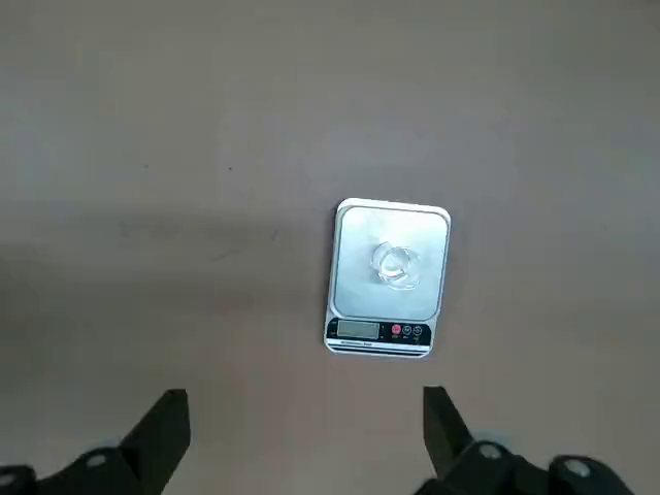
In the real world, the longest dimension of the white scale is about 202mm.
